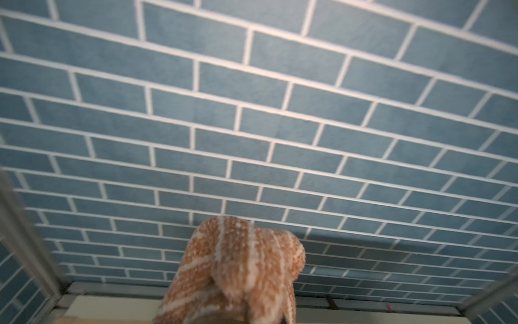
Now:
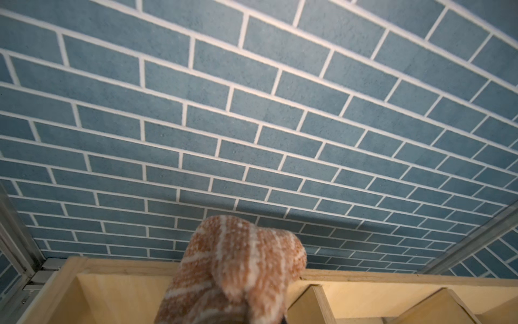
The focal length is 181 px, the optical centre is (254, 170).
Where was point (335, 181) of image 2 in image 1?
[361, 196]
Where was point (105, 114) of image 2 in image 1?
[117, 143]
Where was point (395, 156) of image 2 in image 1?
[434, 166]
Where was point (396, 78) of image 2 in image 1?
[430, 78]
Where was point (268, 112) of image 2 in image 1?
[280, 128]
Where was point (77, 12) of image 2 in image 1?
[85, 49]
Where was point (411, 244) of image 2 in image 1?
[462, 265]
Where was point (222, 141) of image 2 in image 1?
[233, 161]
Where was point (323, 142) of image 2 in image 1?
[344, 155]
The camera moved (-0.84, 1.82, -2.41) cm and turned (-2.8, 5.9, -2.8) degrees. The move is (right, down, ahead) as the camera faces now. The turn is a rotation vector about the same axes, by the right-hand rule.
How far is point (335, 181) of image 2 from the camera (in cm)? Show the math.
Match in image 1: (361, 196)
Lens distortion: small
With the camera's turn undone = (361, 196) rotated by (2.8, -5.9, 2.8) degrees = (336, 190)
Shift in y = 190 - 181 = 9 px, too small to triangulate
Estimated depth ≈ 39.1 cm
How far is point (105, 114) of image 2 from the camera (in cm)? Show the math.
Match in image 1: (117, 143)
Lens distortion: small
With the camera's turn undone = (117, 143) rotated by (2.8, -5.9, 2.8) degrees = (85, 123)
Shift in x = 85 - 105 = -20 px
Pixels from centre = 85 - 254 = -169 px
Depth = (focal length * move right - pixels from centre * move ahead) / shift = (181 * (-0.84) - (-169) * (-2.41)) / (-20) = (-152.04 - 407.29) / (-20) = -559.33 / (-20) = 28.0 cm
